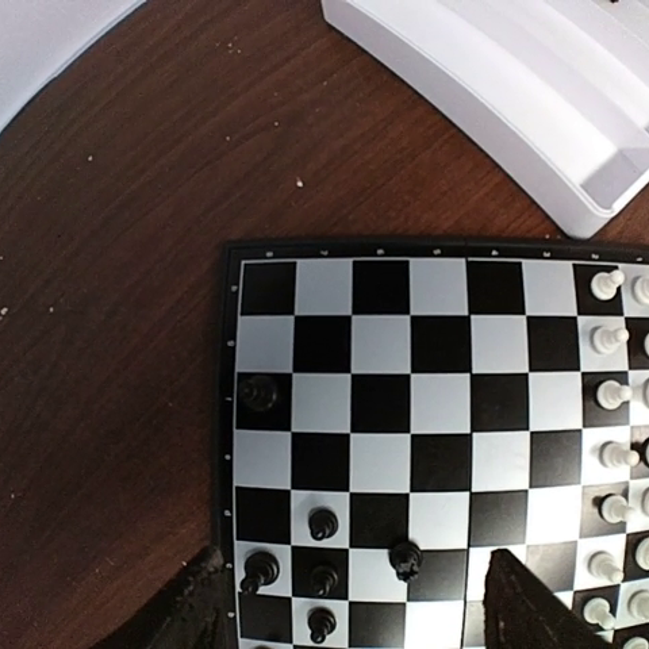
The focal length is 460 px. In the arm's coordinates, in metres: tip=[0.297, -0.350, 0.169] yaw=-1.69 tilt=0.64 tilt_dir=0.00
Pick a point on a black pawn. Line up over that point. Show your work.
Black pawn: at (262, 567)
Where the gripper would land: (379, 493)
Offset right in the image ≈ -0.061 m
Offset up in the image ≈ -0.043 m
Image right, in the arm's axes = (cos(yaw), sin(yaw)) = (cos(-1.69), sin(-1.69)) = (-0.119, -0.993)
Image up, in the arm's axes = (-sin(yaw), cos(yaw)) = (0.993, -0.119)
Move = offset right × image right + offset up × image up = -0.061 × (-0.119, -0.993) + (-0.043) × (0.993, -0.119) = (-0.035, 0.066) m
Target = tip + move = (0.297, -0.350) + (-0.035, 0.066) = (0.262, -0.284) m
Distance to move = √((-0.035)² + 0.066²) = 0.075 m
Already lined up (within 0.02 m)? 0.075 ≥ 0.02, so no
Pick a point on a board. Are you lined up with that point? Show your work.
Board: at (437, 371)
Where the gripper would land: (379, 493)
Offset right in the image ≈ 0.030 m
Offset up in the image ≈ 0.065 m
Image right, in the arm's axes = (cos(yaw), sin(yaw)) = (cos(-1.69), sin(-1.69)) = (-0.119, -0.993)
Image up, in the arm's axes = (-sin(yaw), cos(yaw)) = (0.993, -0.119)
Move = offset right × image right + offset up × image up = 0.030 × (-0.119, -0.993) + 0.065 × (0.993, -0.119) = (0.061, -0.038) m
Target = tip + move = (0.297, -0.350) + (0.061, -0.038) = (0.358, -0.388) m
Distance to move = √(0.061² + (-0.038)²) = 0.072 m
Lined up (within 0.02 m)? 0.072 ≥ 0.02, so no
